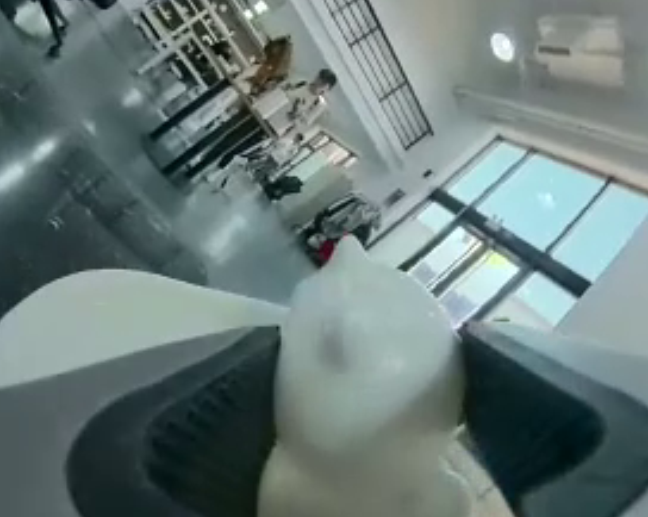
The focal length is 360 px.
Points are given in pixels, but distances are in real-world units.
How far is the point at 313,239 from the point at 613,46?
19.576ft

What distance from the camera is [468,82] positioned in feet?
22.956

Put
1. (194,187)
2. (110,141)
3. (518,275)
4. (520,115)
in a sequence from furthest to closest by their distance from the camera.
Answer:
(520,115)
(518,275)
(194,187)
(110,141)

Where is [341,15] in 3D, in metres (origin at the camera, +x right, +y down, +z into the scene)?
(0.238, -4.273, 5.388)

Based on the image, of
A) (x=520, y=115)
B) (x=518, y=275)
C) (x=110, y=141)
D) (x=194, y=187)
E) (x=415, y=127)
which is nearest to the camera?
(x=110, y=141)

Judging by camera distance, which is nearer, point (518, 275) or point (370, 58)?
point (518, 275)

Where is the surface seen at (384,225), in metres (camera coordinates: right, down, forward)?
(1.107, -0.587, 6.561)

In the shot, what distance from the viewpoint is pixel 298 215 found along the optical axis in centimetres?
710.0

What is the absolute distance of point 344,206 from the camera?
6561mm

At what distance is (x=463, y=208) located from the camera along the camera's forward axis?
5866 millimetres

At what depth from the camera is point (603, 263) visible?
161.14 inches

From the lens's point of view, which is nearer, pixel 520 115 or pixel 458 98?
pixel 520 115

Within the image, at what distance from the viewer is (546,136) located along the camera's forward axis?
17.787ft

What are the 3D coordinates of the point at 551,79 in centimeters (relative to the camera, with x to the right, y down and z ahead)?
(417.7, -306.6, 518.5)

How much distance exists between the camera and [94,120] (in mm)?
1789

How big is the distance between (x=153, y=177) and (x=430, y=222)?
4.951 metres

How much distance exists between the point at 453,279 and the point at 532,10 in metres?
5.086

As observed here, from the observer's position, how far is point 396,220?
257.35 inches

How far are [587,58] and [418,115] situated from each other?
354.7cm

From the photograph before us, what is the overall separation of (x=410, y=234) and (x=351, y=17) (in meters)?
4.135

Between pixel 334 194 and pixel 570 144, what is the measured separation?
4539 mm

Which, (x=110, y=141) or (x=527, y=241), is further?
(x=527, y=241)

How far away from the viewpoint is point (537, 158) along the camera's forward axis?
219.32 inches
